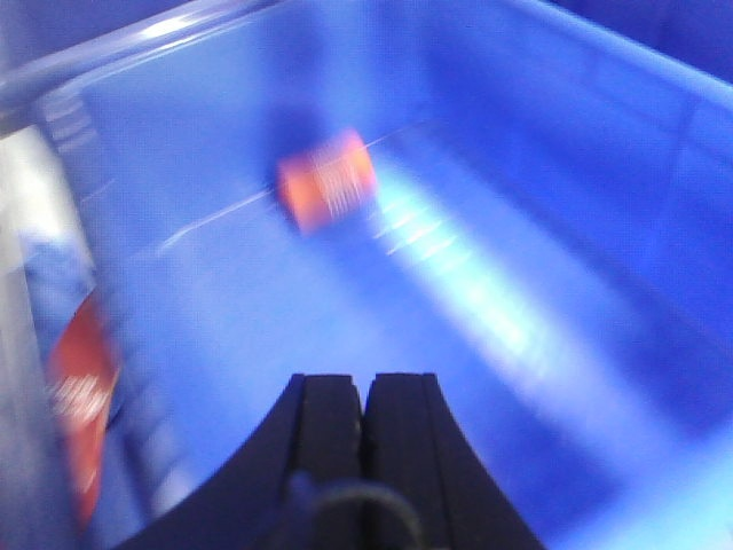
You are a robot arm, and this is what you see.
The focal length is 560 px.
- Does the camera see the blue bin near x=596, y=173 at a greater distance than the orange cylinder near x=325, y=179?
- no
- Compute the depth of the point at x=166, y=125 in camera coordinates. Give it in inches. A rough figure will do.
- approx. 17 inches
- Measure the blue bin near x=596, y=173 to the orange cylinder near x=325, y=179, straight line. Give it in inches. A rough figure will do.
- approx. 8 inches
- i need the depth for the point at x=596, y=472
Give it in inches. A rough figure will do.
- approx. 13 inches
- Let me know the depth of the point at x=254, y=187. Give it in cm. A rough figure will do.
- approx. 51 centimetres
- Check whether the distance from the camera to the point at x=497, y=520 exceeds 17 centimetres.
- no
